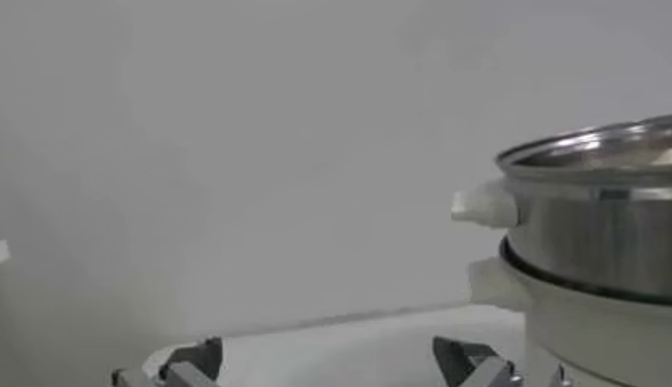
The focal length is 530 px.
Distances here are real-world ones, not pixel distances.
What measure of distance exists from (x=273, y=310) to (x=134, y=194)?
252 mm

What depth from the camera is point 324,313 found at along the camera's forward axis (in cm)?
72.9

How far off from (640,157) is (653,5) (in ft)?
0.949

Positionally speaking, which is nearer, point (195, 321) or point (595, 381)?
point (595, 381)

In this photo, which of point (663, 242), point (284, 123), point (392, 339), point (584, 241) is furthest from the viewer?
point (284, 123)

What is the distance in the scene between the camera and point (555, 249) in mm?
327

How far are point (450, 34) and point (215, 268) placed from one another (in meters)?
0.436

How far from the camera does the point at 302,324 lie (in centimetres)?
73.1

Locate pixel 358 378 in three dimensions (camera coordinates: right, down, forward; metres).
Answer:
(0.023, 0.197, 0.558)

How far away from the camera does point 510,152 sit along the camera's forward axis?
1.451ft

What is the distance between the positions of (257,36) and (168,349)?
1.462 feet

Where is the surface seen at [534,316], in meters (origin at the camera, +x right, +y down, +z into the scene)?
(0.133, 0.084, 0.362)

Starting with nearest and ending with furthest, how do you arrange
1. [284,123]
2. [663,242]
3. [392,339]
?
[663,242] → [392,339] → [284,123]

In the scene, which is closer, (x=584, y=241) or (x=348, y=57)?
(x=584, y=241)

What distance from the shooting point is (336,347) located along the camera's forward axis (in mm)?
641

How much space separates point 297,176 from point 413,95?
18.1 centimetres

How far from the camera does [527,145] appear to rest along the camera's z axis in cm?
46.2

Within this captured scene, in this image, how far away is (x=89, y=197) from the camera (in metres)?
0.726

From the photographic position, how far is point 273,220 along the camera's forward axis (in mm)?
718

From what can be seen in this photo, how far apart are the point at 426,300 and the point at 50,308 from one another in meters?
0.549

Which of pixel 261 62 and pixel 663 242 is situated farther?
pixel 261 62

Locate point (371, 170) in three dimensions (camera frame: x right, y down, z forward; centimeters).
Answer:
(4.5, -3.0, 70.3)

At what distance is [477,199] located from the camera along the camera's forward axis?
0.386 m
